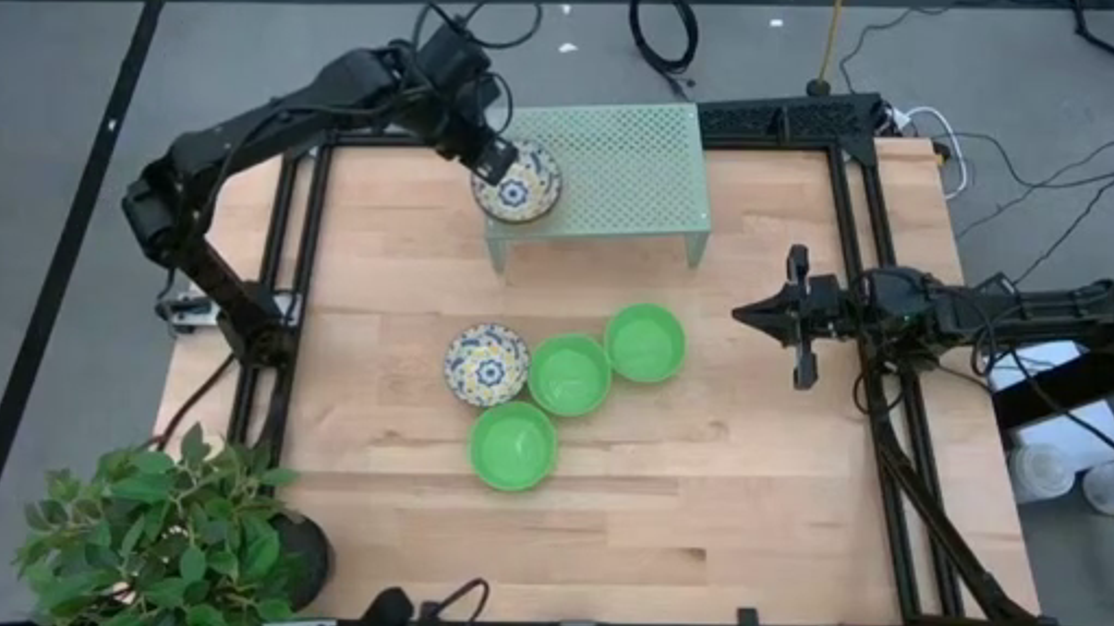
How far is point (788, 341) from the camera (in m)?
0.870
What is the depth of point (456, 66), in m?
0.766
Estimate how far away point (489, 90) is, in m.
0.850
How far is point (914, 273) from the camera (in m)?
0.790
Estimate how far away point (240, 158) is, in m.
0.681
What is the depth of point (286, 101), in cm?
70.2
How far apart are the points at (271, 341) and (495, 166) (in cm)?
40.3
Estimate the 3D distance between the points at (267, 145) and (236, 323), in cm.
31.1
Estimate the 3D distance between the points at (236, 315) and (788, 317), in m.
0.695
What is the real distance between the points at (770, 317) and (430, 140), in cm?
47.4
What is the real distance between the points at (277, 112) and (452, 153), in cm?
22.8
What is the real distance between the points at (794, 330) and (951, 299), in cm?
19.1
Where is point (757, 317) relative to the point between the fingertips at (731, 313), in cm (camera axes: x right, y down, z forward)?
2.9, 0.4, -1.7
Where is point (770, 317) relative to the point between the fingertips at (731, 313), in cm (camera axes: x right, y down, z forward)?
4.4, 0.3, -2.3
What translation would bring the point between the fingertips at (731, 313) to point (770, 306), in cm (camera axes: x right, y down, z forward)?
4.6, -1.0, -1.6
